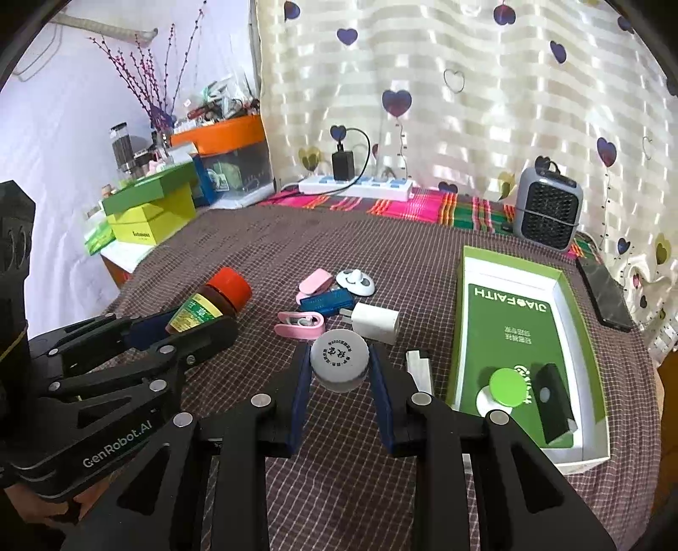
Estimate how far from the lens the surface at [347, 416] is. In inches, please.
Around 7.0 in.

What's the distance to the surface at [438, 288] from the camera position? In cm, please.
It's roughly 28.4 cm from the lens.

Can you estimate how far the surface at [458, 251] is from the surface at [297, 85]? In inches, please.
Straight line: 21.1 in.

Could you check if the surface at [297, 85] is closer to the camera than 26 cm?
nope

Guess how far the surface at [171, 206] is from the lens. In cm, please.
It's about 47.4 cm away.

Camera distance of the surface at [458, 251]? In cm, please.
I'd estimate 34.2 cm.

